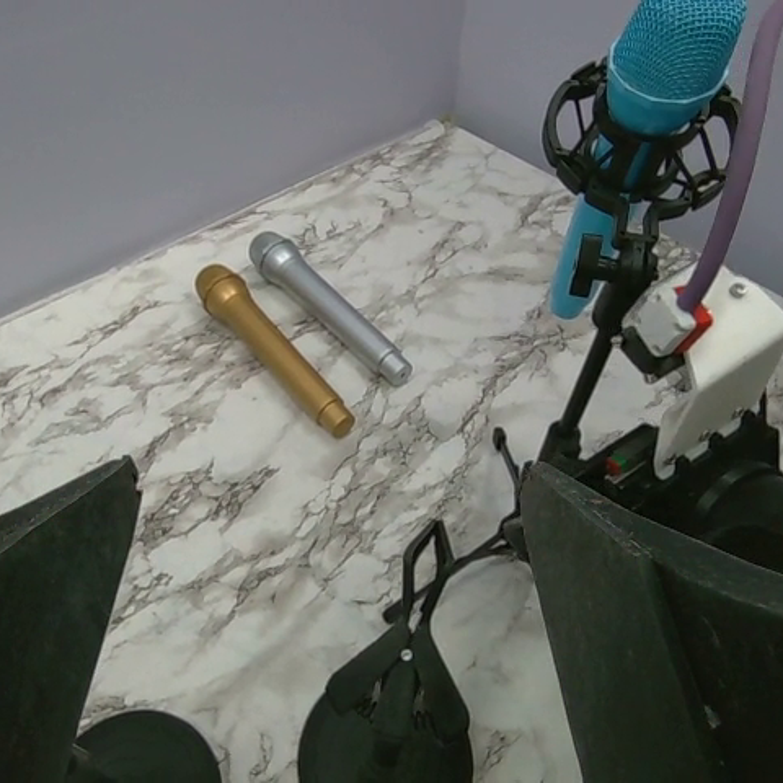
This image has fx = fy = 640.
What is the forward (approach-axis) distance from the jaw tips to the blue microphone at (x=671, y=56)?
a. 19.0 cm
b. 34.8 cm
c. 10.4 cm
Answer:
a.
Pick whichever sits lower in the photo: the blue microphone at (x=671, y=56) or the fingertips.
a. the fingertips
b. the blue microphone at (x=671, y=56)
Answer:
a.
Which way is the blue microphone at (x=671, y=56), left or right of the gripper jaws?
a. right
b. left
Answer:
a.
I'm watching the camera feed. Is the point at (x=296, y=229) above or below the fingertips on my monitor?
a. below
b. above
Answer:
b.
